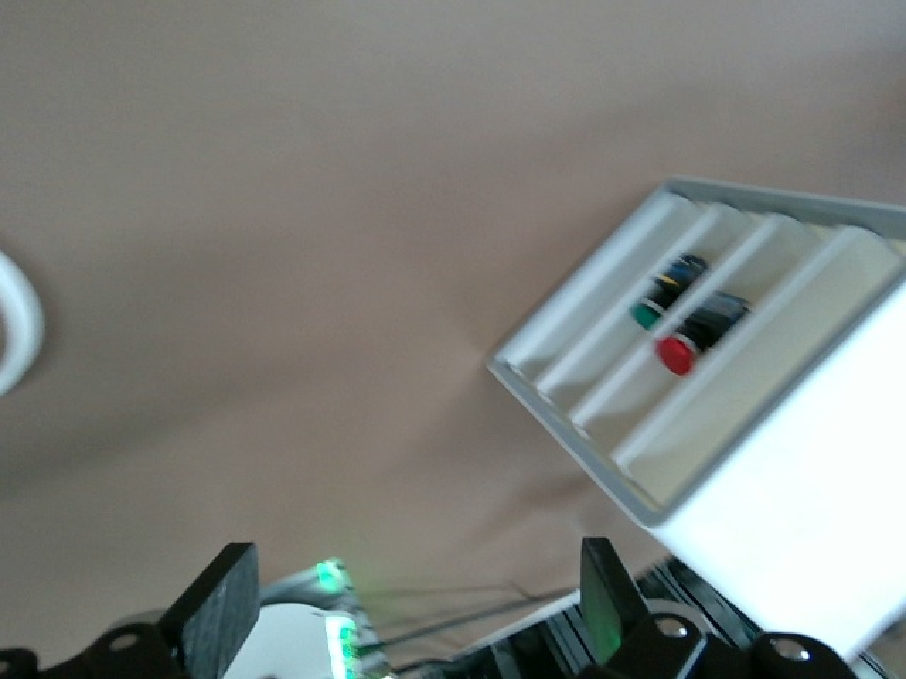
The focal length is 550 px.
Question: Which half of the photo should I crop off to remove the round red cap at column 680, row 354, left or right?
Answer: right

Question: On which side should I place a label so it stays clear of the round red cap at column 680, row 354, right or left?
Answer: left

